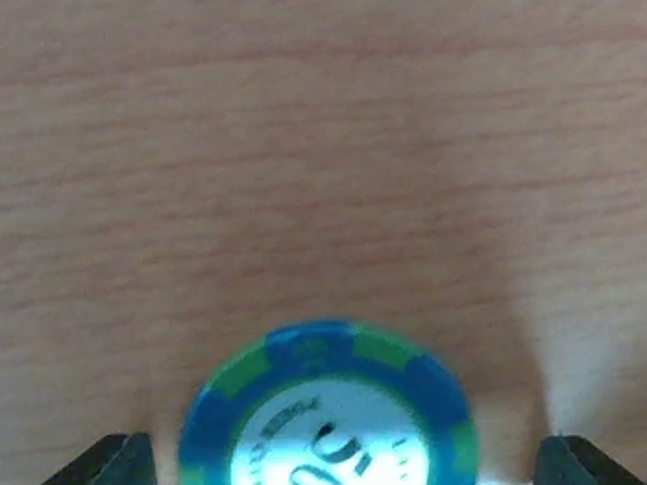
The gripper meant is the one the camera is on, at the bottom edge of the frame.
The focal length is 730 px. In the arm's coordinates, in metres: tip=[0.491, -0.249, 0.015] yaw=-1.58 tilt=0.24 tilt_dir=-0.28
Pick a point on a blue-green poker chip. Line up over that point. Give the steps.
Blue-green poker chip: pixel (329, 445)
Where the gripper would land: (345, 473)
Offset right in the picture ≈ -0.002 m
Offset up in the picture ≈ 0.004 m
Picture right, in the arm's axes = (cos(yaw), sin(yaw)) = (cos(-1.58), sin(-1.58)) = (-0.009, -1.000)
Picture up, in the arm's axes = (-sin(yaw), cos(yaw)) = (1.000, -0.009)
Move = offset right × picture right + offset up × picture up = -0.002 × (-0.009, -1.000) + 0.004 × (1.000, -0.009) = (0.004, 0.002) m
Goal = tip + move = (0.491, -0.249) + (0.004, 0.002) = (0.495, -0.247) m
Distance to move = √(0.004² + 0.002²) = 0.004 m
Lined up before the move (within 0.02 m)? 0.004 < 0.02, so yes
